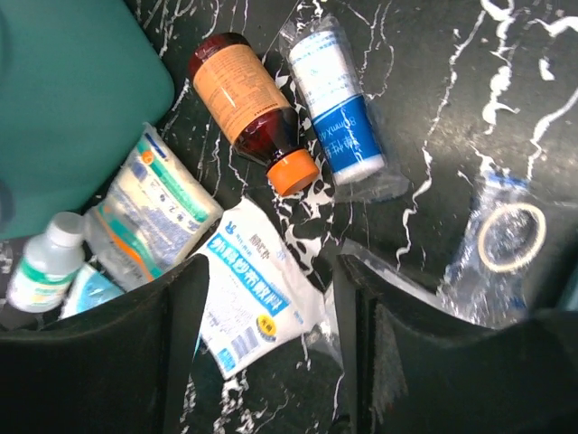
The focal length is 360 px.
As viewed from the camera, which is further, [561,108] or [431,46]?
[431,46]

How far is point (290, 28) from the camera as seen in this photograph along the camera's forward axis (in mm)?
227

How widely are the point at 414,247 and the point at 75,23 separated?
0.720 feet

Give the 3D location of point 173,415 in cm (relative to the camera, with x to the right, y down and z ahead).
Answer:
(-3.3, 5.5, 10.0)

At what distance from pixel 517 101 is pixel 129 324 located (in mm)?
203

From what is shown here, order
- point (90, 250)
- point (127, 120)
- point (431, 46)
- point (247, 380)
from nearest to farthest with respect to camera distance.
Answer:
point (431, 46), point (127, 120), point (247, 380), point (90, 250)

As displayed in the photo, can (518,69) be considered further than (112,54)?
No

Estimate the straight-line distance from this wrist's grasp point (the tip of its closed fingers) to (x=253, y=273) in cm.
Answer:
9.2

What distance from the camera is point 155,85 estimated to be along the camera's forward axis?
24.4cm

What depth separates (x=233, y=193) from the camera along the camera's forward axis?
26.0 cm

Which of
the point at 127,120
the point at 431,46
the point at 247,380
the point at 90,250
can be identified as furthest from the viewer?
the point at 90,250

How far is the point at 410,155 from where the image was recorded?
207mm

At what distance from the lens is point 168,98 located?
261 mm

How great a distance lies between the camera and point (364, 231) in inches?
8.81

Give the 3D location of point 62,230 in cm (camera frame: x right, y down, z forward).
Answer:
(-18.9, 0.8, 29.4)

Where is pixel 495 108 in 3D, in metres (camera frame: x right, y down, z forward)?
(0.109, -0.059, 0.186)

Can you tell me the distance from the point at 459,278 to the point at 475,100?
0.098m

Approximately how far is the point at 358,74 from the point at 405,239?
4.05 inches

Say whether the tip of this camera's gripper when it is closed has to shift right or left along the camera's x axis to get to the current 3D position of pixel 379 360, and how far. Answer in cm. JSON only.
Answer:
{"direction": "right", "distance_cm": 2.9}

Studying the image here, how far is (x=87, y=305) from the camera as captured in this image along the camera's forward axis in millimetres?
322

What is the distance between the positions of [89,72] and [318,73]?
12.5 cm

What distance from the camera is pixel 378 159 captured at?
0.193m

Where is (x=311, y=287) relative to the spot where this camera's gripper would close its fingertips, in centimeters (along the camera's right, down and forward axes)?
(2.1, 2.4, 6.9)

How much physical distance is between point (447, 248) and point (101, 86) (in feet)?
0.728

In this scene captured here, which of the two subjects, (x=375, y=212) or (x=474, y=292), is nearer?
(x=474, y=292)

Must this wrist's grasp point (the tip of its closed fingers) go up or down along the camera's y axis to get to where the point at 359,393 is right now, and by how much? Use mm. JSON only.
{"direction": "down", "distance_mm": 33}

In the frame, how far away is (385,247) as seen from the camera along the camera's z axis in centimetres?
22.0
